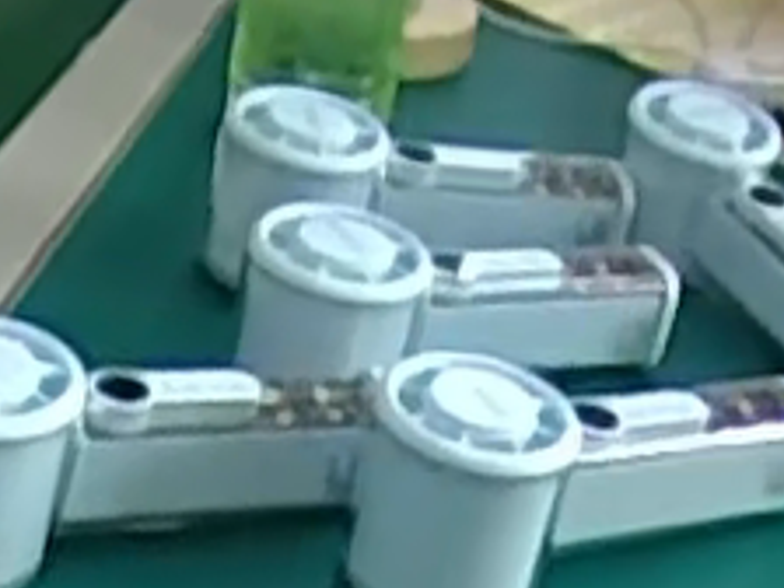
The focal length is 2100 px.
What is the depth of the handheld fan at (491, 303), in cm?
67.1
